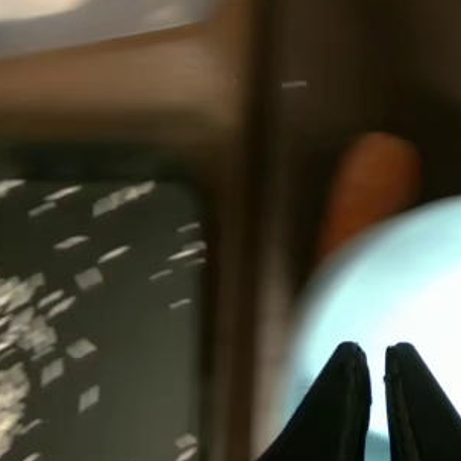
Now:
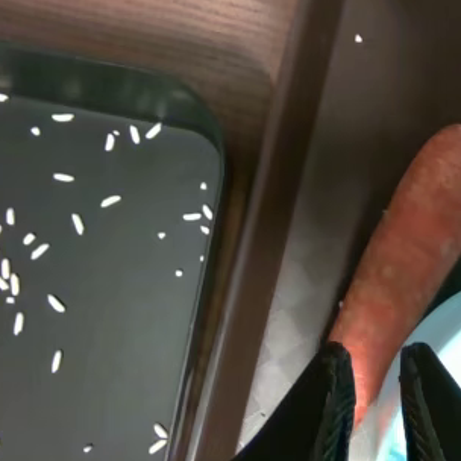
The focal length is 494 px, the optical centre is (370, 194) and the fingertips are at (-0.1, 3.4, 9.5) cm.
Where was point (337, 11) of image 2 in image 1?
[276, 64]
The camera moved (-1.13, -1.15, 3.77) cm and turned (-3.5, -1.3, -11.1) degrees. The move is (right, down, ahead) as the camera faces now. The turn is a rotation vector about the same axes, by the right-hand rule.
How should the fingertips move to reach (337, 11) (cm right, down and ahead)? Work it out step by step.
In image 1: (276, 64)
Lens distortion: small
With the camera's turn undone = (276, 64) rotated by (3.5, 1.3, 11.1) degrees = (316, 17)
Parallax in x = 316 - 337 = -21 px
Pixels from centre = 316 - 370 = -54 px
Depth = (focal length × move right - pixels from centre × move ahead) / parallax = (494 × (-1.13) - (-54) × 3.77) / (-21) = (-558.22 - (-203.58)) / (-21) = -354.64 / (-21) = 16.9 cm
Right of the camera = (x - centre x) × depth / focal length = (337 - 370) × 16.9 / 494 = -1.1 cm
Down from the camera = (y - centre y) × depth / focal length = (11 - 194) × 16.9 / 494 = -6.3 cm
Offset = (right, down, depth) - fingertips = (-1.1, -6.3, 16.9) - (-0.1, 3.4, 9.5) = (-1.0, -9.7, 7.4) cm
If I closed now, would that point be between the fingertips? no
